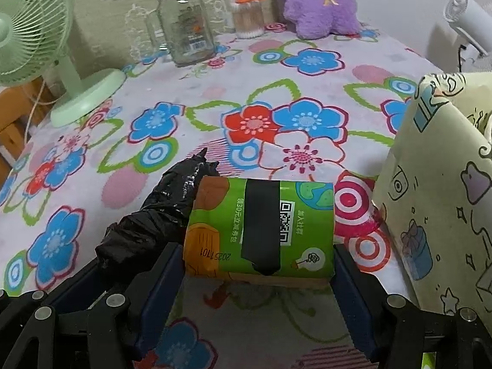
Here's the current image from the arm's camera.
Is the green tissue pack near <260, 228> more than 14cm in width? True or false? False
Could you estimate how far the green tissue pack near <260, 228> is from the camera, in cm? It's roughly 11.9cm from the lens.
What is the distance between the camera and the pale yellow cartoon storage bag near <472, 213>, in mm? Looks like 66mm.
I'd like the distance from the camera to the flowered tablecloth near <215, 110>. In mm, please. Close to 277mm.
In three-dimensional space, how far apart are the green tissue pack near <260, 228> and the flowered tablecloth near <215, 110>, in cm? It comes to 19.2cm.
